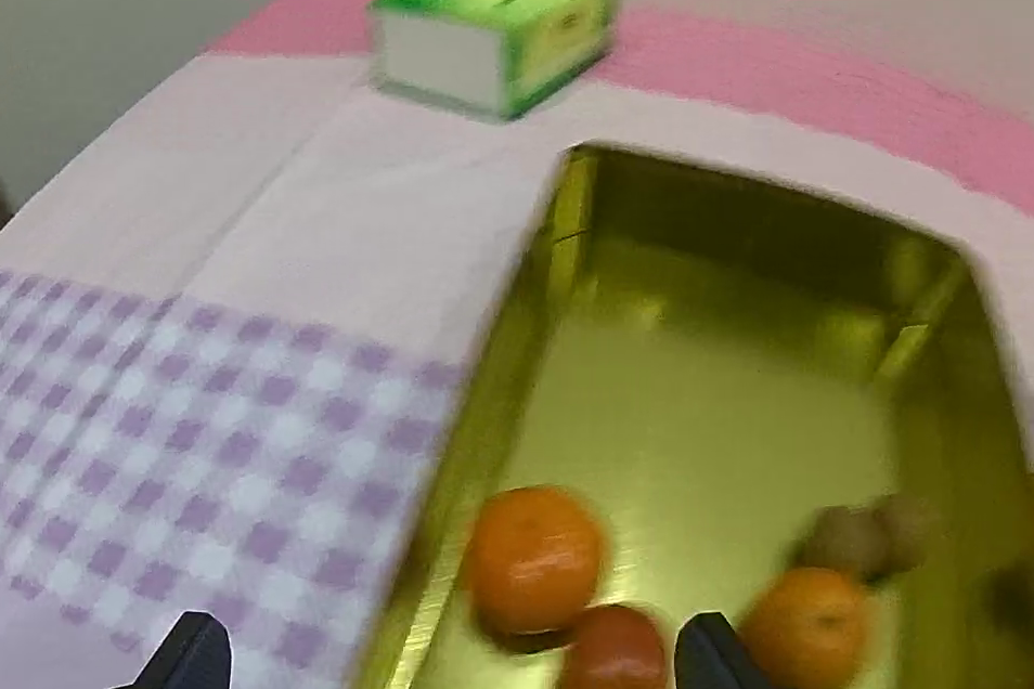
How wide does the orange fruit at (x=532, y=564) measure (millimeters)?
My estimate is 35 mm.
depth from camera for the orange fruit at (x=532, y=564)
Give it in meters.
0.164 m or so.
